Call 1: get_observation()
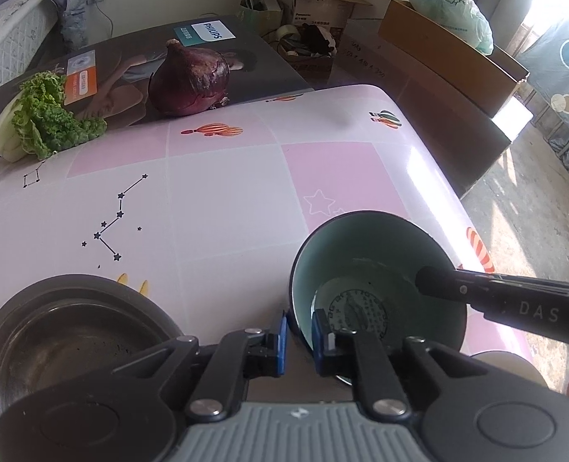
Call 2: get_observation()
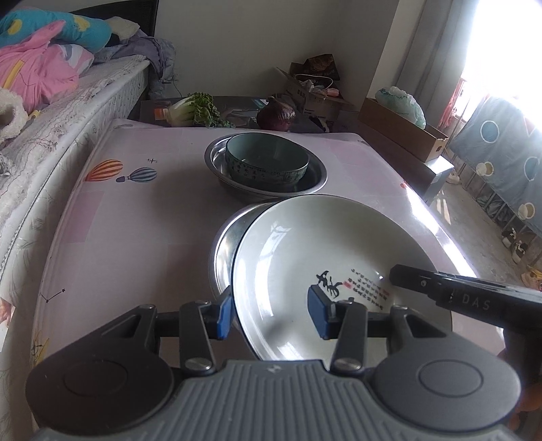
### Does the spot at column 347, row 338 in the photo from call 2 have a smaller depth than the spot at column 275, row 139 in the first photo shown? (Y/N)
Y

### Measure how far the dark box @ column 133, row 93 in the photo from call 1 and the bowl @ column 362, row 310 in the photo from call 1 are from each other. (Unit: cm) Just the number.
42.4

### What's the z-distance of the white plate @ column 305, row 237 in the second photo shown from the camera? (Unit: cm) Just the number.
19.9

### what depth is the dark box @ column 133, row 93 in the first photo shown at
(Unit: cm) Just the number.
38.7

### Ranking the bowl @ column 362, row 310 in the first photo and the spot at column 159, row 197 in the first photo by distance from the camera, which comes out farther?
spot at column 159, row 197 in the first photo

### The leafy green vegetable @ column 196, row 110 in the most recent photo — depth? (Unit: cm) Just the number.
51.9

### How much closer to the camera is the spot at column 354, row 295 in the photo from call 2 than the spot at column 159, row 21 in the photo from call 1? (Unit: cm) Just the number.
101.9

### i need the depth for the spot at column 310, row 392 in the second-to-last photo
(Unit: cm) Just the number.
18.2

